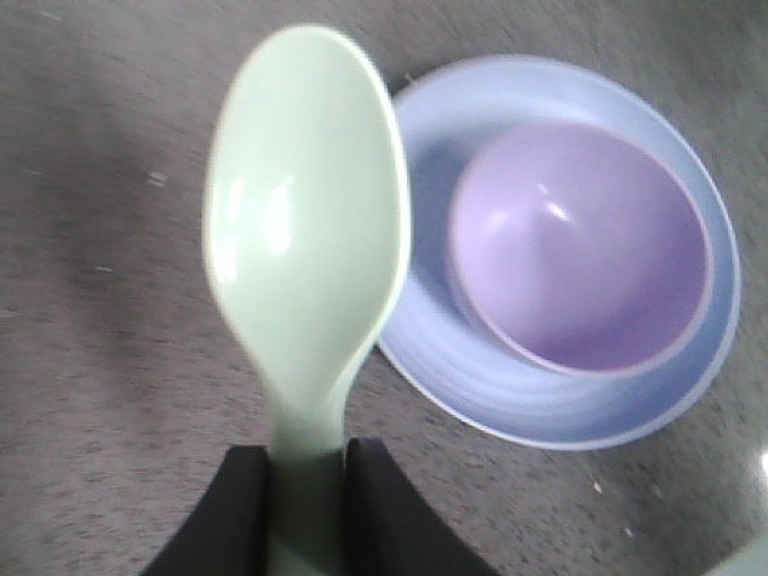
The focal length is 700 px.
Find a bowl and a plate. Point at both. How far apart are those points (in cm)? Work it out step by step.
Bowl: pixel (580, 246), depth ≈ 39.0 cm
Plate: pixel (468, 100), depth ≈ 40.1 cm
Offset in the image plane ≈ 10.2 cm
Depth offset = 40.1 − 39.0 = 1.1 cm
Straight-line distance = √(offset in the image plane² + depth offset²) = √(10.2² + 1.1²) = 10.3 cm
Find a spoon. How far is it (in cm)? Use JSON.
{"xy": [307, 203], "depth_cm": 13.8}
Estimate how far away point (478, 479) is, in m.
0.359
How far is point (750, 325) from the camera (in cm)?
41.4
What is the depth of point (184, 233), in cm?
37.5
